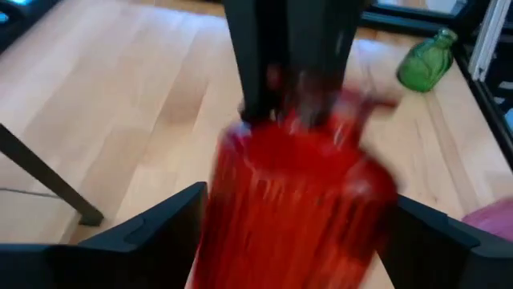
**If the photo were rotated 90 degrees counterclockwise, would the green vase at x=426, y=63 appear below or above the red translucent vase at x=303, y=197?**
above

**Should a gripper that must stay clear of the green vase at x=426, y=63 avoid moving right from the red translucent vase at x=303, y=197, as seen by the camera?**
yes

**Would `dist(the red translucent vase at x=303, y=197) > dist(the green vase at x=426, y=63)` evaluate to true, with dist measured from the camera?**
no

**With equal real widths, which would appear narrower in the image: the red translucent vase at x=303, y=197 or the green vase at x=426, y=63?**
the green vase

